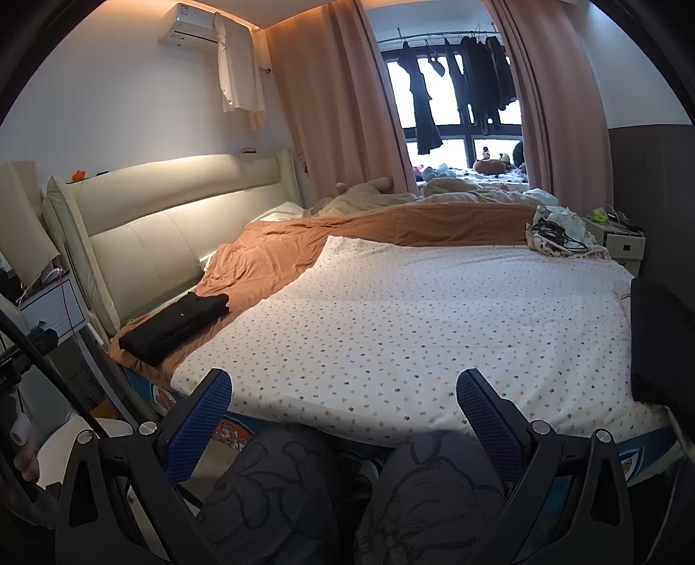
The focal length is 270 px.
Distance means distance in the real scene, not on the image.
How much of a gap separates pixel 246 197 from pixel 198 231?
17.03 inches

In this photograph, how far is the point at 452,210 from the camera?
92.0cm

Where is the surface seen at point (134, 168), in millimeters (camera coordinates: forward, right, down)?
(772, -853, -517)

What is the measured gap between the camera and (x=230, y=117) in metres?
1.284

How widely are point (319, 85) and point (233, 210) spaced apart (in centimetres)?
85.4

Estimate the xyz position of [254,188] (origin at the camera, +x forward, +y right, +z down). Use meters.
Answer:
(1.470, -0.536, -0.633)

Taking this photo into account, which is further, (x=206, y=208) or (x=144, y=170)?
(x=206, y=208)

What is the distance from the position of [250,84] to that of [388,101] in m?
0.774

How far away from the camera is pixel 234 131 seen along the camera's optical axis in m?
1.344

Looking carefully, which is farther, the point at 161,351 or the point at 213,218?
the point at 213,218

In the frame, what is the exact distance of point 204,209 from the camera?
3.670 feet

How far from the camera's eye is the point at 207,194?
3.812 ft

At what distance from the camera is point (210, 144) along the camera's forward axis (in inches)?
47.06

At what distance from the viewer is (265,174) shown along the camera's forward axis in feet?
5.090

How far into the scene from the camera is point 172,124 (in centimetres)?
95.1

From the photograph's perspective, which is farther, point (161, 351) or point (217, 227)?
point (217, 227)

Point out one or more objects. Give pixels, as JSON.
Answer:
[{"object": "dotted sheet", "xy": [413, 322]}]

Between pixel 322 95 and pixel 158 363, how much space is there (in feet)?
4.875
